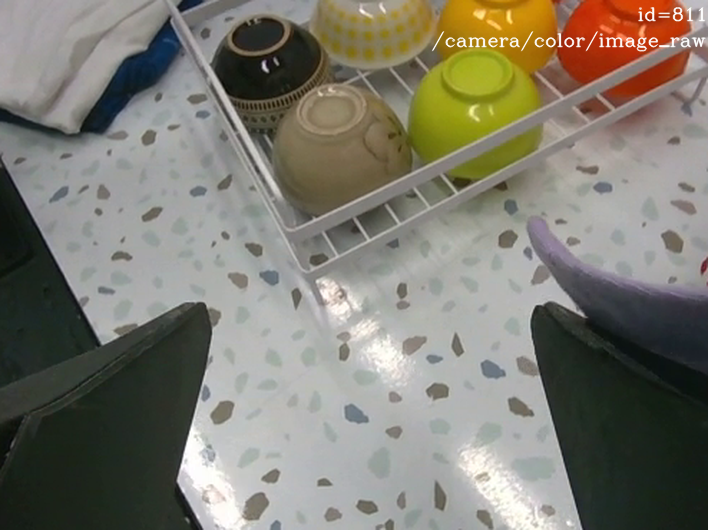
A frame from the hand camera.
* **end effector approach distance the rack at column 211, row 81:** 29.8 centimeters
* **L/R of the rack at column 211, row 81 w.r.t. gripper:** left
